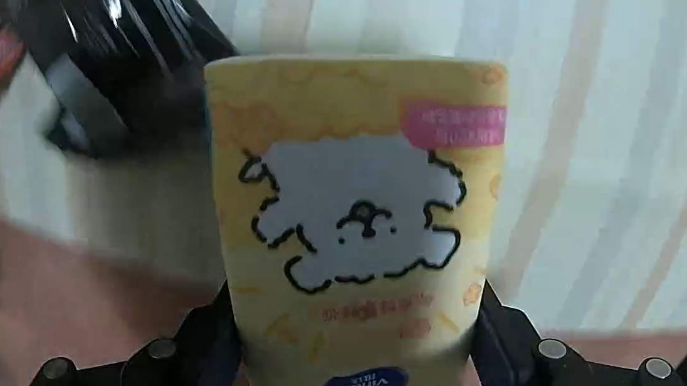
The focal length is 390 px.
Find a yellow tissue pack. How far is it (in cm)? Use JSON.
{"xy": [356, 175], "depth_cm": 7.2}
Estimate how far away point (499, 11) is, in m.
0.101
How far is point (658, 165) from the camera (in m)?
0.118
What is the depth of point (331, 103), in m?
0.068
